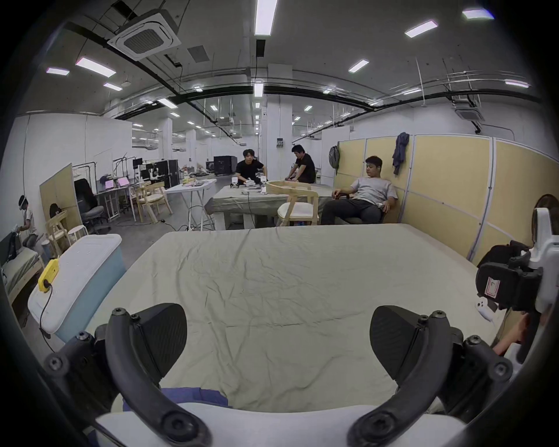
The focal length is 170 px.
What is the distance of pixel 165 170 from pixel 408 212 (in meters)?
7.00

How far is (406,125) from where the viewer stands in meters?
4.36

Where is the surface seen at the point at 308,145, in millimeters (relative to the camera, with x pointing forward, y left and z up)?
(6852, -1290, 3556)

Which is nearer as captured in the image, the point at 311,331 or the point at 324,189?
the point at 311,331

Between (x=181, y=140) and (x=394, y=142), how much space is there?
8.21m

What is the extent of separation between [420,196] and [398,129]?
586.2 cm

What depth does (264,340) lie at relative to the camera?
1.256 ft

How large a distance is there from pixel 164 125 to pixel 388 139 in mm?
8014

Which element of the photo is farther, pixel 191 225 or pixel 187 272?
pixel 191 225

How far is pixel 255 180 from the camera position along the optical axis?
9.933ft

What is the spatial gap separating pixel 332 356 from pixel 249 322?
0.26 metres

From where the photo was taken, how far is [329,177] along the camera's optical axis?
12.079 ft

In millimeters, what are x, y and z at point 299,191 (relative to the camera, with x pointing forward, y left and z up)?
(1348, -165, 270)

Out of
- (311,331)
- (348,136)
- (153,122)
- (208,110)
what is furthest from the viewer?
(208,110)

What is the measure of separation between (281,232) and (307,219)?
1.556 ft

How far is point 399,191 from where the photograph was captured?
1.64 meters

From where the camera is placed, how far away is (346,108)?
21.221 ft

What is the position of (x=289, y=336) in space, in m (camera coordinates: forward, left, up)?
(0.397, -0.027, -0.315)

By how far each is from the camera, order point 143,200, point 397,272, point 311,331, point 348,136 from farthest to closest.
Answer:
point 348,136
point 143,200
point 397,272
point 311,331

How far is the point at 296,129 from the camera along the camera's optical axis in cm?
696.3

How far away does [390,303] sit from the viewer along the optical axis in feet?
1.54

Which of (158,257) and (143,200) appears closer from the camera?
(158,257)

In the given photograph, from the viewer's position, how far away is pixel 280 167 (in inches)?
248.54
